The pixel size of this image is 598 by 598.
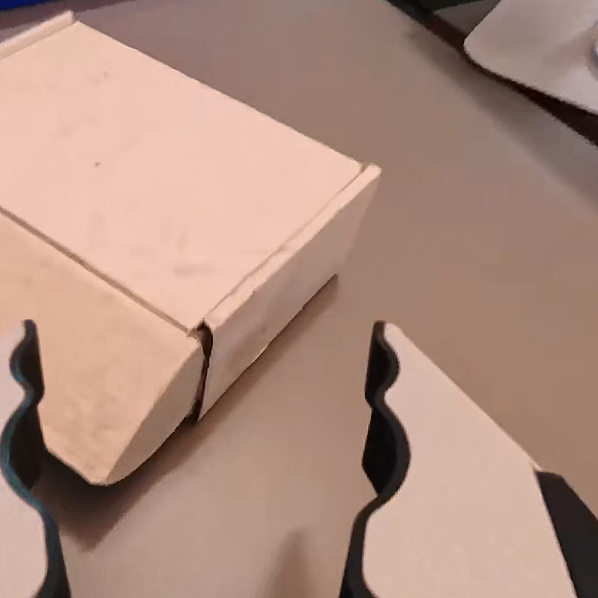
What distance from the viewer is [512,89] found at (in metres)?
0.42

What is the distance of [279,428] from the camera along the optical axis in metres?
0.22

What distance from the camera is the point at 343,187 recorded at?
0.23 meters

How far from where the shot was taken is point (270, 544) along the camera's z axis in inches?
7.35

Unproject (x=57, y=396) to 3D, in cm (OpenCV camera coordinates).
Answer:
(-7.2, 2.9, 16.6)

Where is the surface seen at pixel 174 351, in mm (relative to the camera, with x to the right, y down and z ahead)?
(-37, 16, 170)

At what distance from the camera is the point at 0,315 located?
0.566ft

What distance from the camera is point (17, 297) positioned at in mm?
175

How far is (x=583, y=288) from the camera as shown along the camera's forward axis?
0.30 metres

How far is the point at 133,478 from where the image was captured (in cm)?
19.0

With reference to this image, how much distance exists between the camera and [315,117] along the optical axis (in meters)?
0.36
